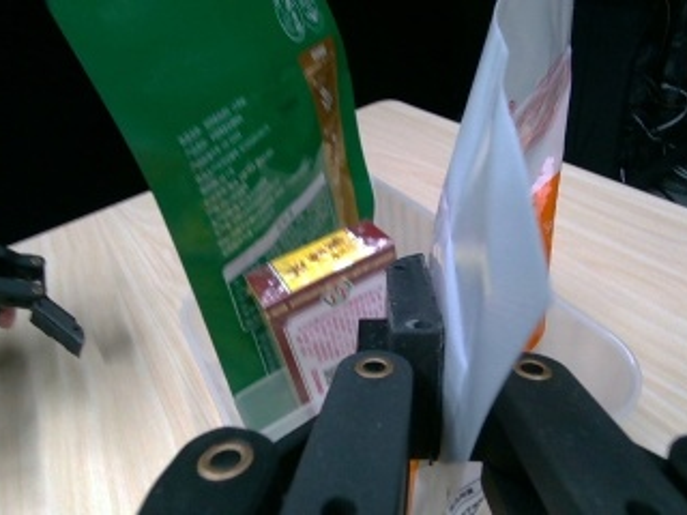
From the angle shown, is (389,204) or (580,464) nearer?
(580,464)

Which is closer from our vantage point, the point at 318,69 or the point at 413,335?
the point at 413,335

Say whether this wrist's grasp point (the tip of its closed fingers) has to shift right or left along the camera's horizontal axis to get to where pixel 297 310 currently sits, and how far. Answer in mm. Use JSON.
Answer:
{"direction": "left", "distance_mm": 35}

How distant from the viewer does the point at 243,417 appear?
0.744ft

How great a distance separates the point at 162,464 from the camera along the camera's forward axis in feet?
0.904

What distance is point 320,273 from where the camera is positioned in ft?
0.601

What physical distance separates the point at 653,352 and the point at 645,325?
0.89 inches

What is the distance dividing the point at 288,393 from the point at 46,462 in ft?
0.566

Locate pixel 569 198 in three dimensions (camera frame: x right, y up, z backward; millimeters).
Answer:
(203, 53, -403)

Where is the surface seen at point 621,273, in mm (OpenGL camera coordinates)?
(201, -12, -322)

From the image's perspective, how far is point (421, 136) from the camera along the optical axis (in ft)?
1.822

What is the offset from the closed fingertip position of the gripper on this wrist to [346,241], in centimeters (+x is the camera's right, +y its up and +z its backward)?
(-1.6, 1.3, -8.5)

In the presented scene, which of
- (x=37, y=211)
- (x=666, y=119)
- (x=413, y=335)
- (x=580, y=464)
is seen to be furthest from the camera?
(x=666, y=119)

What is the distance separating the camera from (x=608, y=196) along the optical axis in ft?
1.292

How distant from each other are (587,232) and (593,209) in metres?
0.035

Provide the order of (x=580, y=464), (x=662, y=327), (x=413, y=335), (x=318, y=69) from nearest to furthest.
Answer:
(x=580, y=464)
(x=413, y=335)
(x=318, y=69)
(x=662, y=327)

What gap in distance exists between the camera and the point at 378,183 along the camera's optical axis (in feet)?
0.988

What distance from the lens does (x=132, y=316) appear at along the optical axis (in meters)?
0.387

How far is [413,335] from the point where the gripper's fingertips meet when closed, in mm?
35

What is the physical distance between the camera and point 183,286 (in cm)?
40.7

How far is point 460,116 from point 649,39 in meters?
0.531

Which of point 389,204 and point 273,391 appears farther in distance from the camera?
point 389,204

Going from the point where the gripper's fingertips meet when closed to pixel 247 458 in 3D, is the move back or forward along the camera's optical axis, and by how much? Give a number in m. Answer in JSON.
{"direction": "back", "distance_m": 0.055}

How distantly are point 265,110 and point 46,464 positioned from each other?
255 millimetres

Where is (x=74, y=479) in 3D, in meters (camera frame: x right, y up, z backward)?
(-0.155, -0.128, -0.280)

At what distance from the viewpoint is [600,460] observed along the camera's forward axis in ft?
0.165
